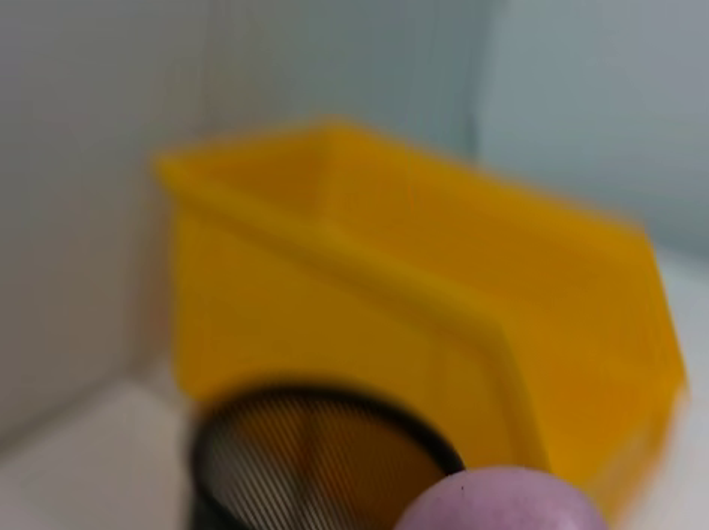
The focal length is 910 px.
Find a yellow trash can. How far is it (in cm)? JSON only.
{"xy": [350, 256], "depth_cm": 35.5}
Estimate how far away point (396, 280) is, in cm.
34.3
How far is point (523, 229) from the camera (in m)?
0.446
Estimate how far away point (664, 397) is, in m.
0.421
